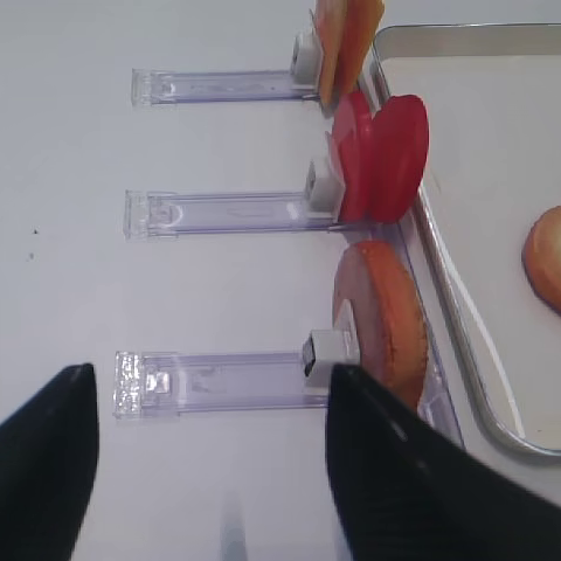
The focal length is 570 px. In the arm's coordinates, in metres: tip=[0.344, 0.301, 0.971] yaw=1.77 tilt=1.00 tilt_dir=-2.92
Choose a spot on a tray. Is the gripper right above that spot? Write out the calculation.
Tray: pixel (471, 352)
Spot straight below the gripper: (227, 551)
Gap right in the image ≈ 0.144 m
Gap up in the image ≈ 0.100 m
Image right, in the arm's axes = (cos(yaw), sin(yaw)) = (cos(1.77), sin(1.77)) = (-0.198, 0.980)
Image up, in the arm's axes = (-sin(yaw), cos(yaw)) = (-0.980, -0.198)
Move = gap right × image right + gap up × image up = 0.144 × (-0.198, 0.980) + 0.100 × (-0.980, -0.198) = (-0.127, 0.121) m
Goal = tip + move = (0.344, 0.301) + (-0.127, 0.121) = (0.217, 0.422) m
Distance to move = √((-0.127)² + 0.121²) = 0.175 m
Lined up (within 0.02 m)? 0.175 ≥ 0.02, so no
